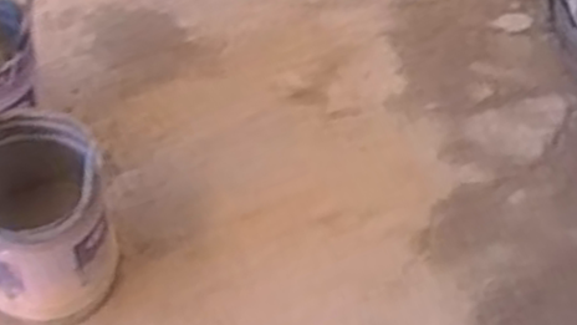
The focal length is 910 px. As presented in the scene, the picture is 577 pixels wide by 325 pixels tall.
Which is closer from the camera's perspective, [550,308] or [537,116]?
[550,308]

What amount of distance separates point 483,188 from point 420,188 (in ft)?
0.458

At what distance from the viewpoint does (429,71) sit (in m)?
2.262

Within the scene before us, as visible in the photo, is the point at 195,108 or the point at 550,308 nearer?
the point at 550,308

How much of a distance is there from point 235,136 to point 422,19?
617 millimetres

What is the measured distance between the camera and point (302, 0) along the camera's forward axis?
2.429m

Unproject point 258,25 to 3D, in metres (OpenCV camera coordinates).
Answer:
(-0.080, -0.358, 2.361)

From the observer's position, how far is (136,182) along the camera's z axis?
200.7 centimetres

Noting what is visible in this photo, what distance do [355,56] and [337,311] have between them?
0.725m

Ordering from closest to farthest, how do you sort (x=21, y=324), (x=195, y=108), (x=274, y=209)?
(x=21, y=324) → (x=274, y=209) → (x=195, y=108)

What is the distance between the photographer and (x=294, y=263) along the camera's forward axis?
6.148ft

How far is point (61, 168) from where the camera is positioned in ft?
5.952

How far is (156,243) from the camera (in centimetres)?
190.5

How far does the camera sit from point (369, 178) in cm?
203.4

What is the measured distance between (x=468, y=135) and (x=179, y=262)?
0.751 m

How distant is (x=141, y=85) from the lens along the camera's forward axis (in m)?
2.222

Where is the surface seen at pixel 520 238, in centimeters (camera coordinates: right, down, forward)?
(48.9, 16.0, 193.0)

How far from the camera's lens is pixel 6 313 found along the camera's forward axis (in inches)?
68.13

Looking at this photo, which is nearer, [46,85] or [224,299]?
[224,299]

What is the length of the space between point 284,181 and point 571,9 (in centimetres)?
86.6

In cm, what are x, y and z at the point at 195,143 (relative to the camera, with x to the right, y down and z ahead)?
(-21.4, -4.3, 209.3)

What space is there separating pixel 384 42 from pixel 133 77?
63.8cm

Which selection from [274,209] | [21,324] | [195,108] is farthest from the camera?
[195,108]
